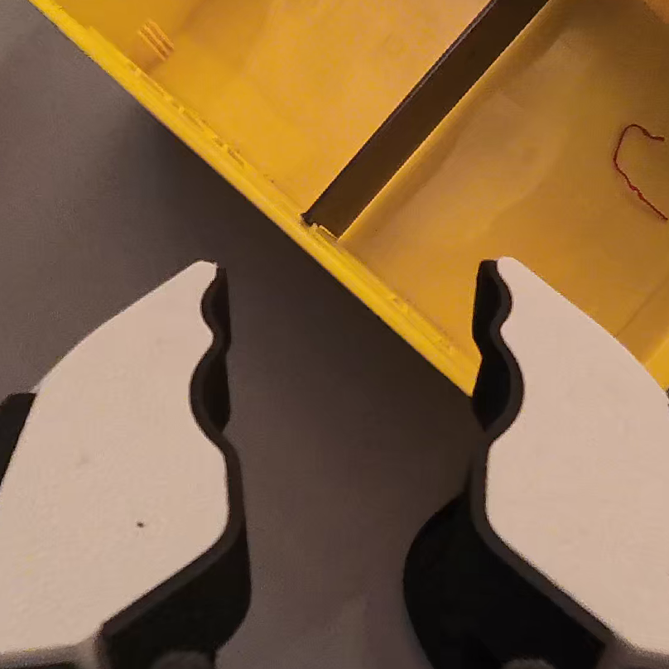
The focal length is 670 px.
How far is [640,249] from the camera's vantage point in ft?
1.015

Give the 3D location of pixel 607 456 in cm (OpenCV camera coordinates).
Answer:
(3.4, 1.5, 8.2)

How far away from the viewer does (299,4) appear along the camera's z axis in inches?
12.99

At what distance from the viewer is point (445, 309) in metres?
0.321

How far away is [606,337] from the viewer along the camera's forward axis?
0.103m

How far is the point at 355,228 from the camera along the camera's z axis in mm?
326

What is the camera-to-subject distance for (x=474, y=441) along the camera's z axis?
32.0 cm

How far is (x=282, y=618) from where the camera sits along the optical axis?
0.330m

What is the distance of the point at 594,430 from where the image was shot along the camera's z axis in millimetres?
86

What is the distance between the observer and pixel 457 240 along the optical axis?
320 mm
